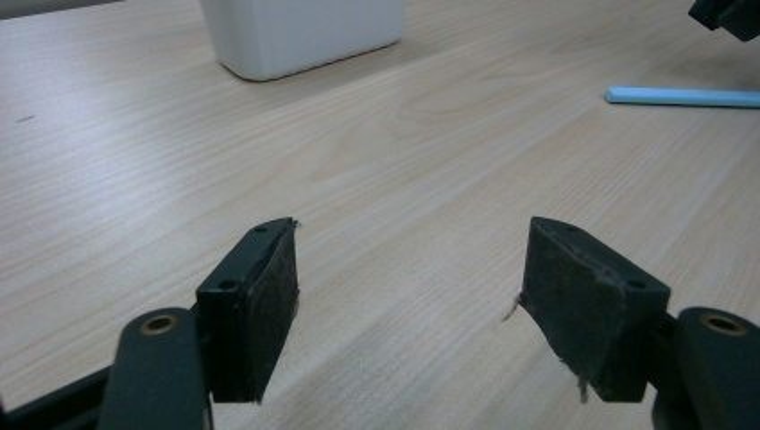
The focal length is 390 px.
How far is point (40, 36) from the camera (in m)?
0.297
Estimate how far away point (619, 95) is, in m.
0.251
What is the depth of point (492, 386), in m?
0.120
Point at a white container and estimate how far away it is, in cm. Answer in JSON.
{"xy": [278, 38], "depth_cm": 24.1}
